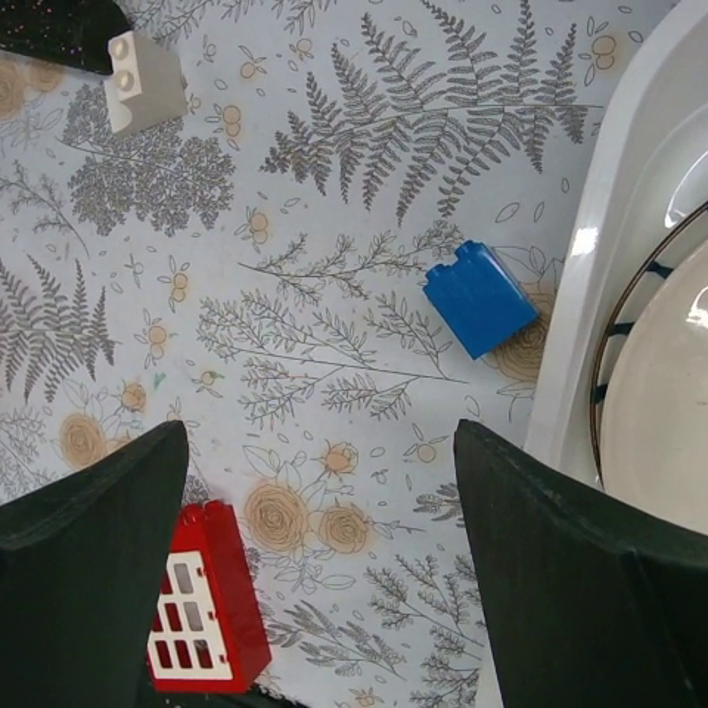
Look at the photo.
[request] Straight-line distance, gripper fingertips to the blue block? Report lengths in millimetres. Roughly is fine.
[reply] 119
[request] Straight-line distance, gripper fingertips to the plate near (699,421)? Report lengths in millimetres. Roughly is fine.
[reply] 158
